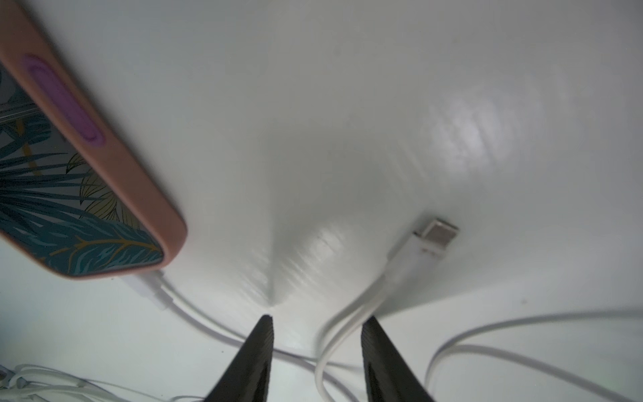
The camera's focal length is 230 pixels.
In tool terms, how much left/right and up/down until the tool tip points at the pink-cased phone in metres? 0.078 m left, 0.048 m up
